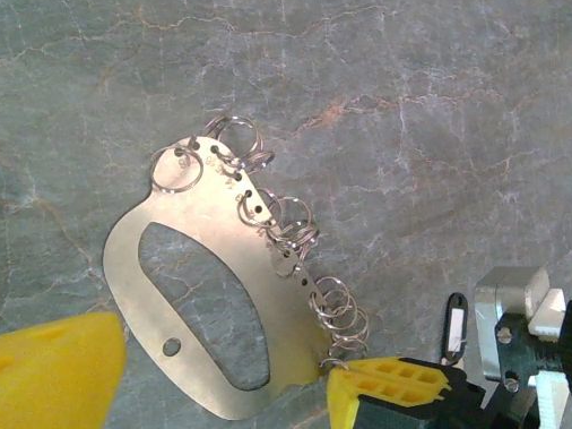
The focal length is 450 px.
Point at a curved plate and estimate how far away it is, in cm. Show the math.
Location: (202, 213)
Endpoints: (135, 334), (273, 248)
Size in pixels = √((273 - 135)² + (334 - 248)²) = 163 px
Physical size ≈ 7.5 cm
Depth = focal length · physical size / size in pixels = 450 · 7.5 / 163 = 20.7 cm
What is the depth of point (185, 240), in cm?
20.8
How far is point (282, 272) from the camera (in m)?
0.24
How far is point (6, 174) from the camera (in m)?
0.17
